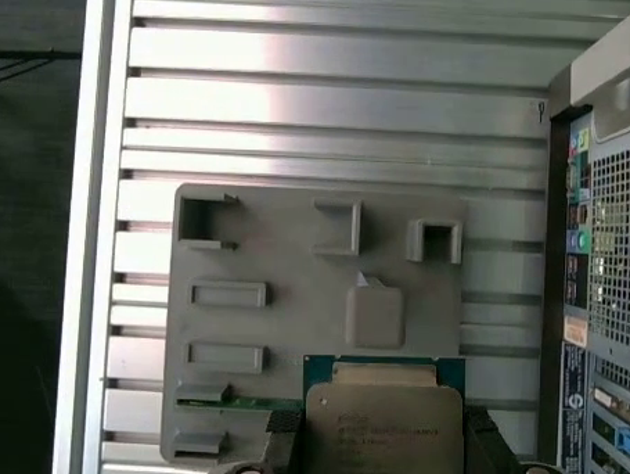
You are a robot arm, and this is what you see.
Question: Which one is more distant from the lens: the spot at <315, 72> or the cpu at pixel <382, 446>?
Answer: The spot at <315, 72>.

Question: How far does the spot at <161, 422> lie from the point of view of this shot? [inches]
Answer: 16.5 in.

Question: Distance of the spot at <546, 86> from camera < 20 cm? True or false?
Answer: False.

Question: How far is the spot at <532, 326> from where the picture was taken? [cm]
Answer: 40.8 cm.

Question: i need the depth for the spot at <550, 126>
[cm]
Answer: 39.1 cm.

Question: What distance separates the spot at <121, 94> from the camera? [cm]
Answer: 43.0 cm.

